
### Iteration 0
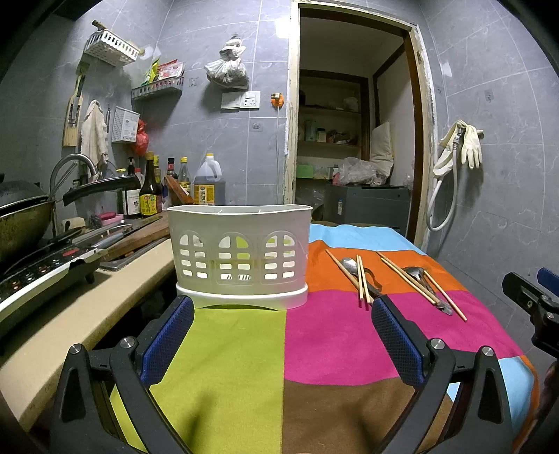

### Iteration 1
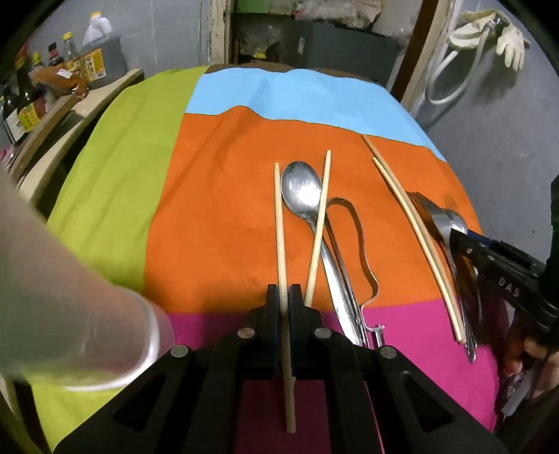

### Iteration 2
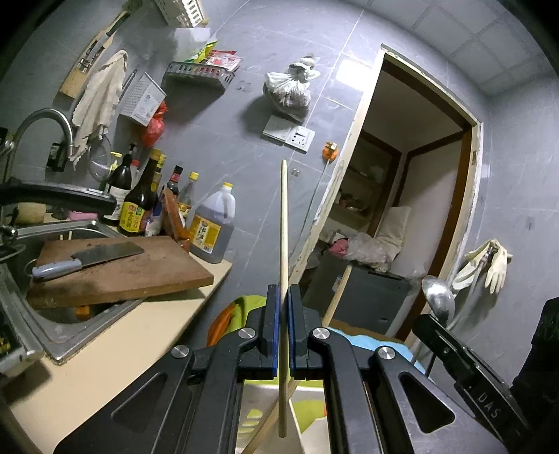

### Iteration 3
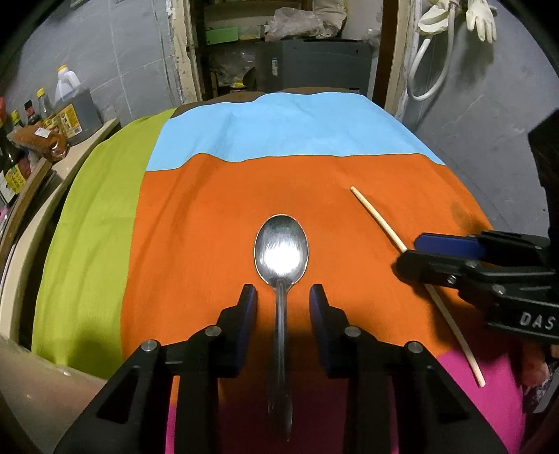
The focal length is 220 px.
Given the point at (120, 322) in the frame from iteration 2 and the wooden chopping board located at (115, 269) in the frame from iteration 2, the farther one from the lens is the wooden chopping board located at (115, 269) in the frame from iteration 2.
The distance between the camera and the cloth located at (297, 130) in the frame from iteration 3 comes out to 22.2 centimeters.
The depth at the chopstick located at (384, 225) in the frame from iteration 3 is 14.7 centimeters.
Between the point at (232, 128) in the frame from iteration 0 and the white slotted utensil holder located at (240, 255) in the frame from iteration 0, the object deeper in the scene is the point at (232, 128) in the frame from iteration 0.
